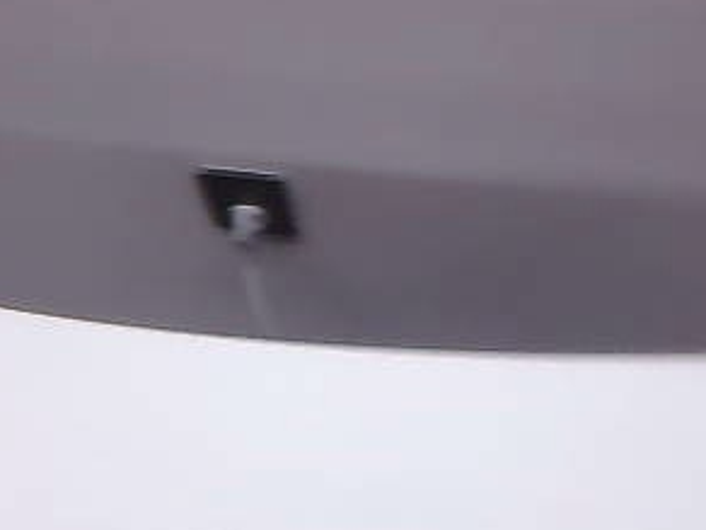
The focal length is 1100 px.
Question: Find the real distance, not the image one, between point 530,260 and the wall socket seen at 247,192.
Answer: ~26.7 centimetres

Question: Please estimate how far point 264,189 lies from point 356,42.
Answer: ~21.8 centimetres

Question: Give the depth of the wall socket seen at 247,192 relative to the camera.
Answer: ~101.9 centimetres

Question: What's the depth of point 315,383 in this frame?
Answer: ~54.8 centimetres

Question: Depth comparison between point 286,265 and point 177,85: which is farther?
Answer: point 286,265

